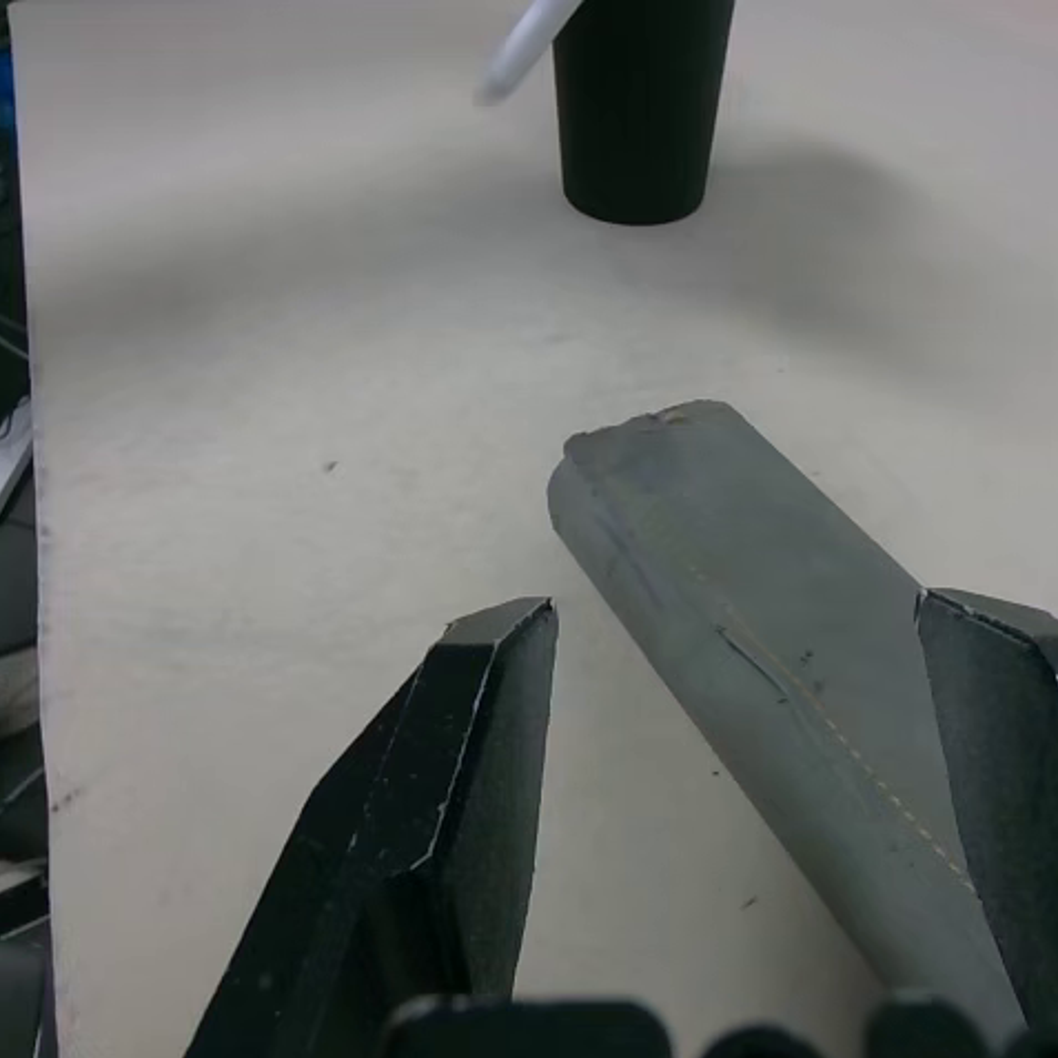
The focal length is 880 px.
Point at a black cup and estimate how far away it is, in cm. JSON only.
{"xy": [637, 103], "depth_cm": 30.2}
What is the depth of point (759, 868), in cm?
16.2
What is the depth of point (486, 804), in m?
0.07
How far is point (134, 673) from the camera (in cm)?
18.4
